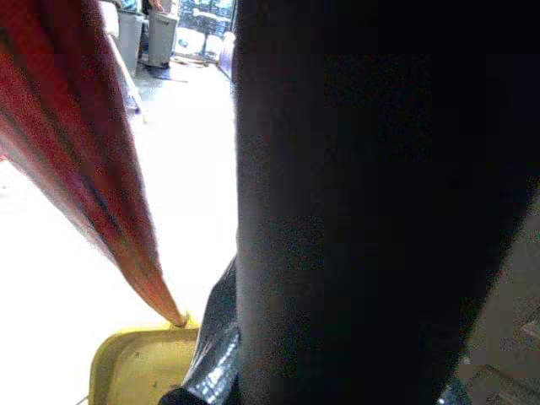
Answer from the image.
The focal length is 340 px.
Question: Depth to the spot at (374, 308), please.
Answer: It's about 6.1cm away.

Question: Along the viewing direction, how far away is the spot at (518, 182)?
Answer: I'd estimate 5.5cm.

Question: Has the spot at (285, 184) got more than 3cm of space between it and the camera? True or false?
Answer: True.

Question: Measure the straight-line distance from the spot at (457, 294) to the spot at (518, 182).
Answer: Estimated: 2.2cm.

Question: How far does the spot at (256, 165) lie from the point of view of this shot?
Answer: Somewhere near 6.2cm.

